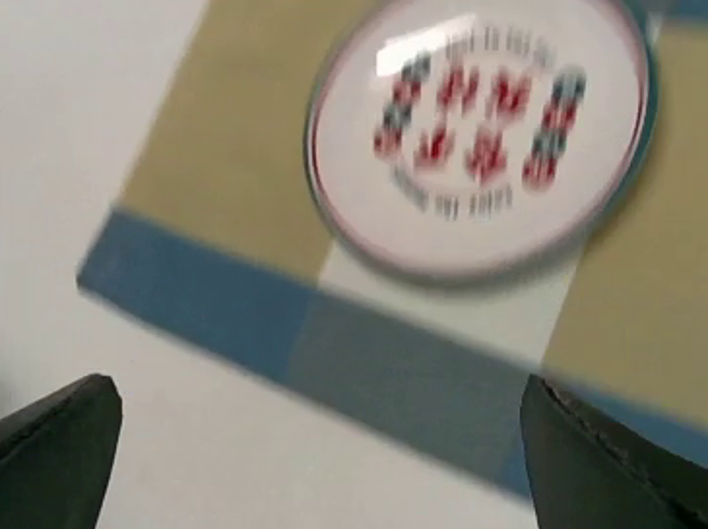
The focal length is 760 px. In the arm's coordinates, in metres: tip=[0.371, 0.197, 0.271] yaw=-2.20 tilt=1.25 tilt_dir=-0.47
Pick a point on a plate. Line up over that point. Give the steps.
Plate: pixel (482, 113)
Going straight down, the gripper lands at: (560, 497)
Offset right in the picture ≈ -0.026 m
Offset up in the picture ≈ 0.214 m
Picture right, in the arm's axes = (cos(yaw), sin(yaw)) = (cos(-2.20), sin(-2.20)) = (-0.589, -0.808)
Picture up, in the arm's axes = (-sin(yaw), cos(yaw)) = (0.808, -0.589)
Move = offset right × picture right + offset up × picture up = -0.026 × (-0.589, -0.808) + 0.214 × (0.808, -0.589) = (0.188, -0.105) m
Target = tip + move = (0.371, 0.197) + (0.188, -0.105) = (0.559, 0.092) m
Length of the move = √(0.188² + (-0.105)²) = 0.215 m
Lined up before the move (within 0.02 m)? 0.215 ≥ 0.02, so no
